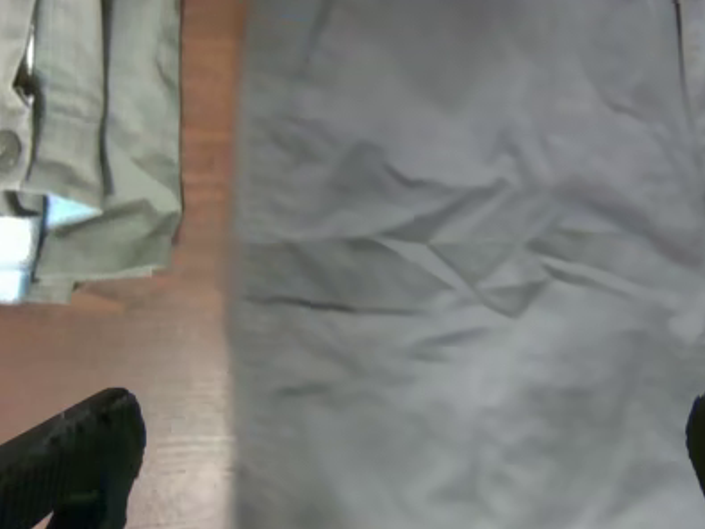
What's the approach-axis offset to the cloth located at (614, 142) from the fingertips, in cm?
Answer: 26.4
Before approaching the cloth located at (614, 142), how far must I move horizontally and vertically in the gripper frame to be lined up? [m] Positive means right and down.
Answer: (+0.119, +0.045)
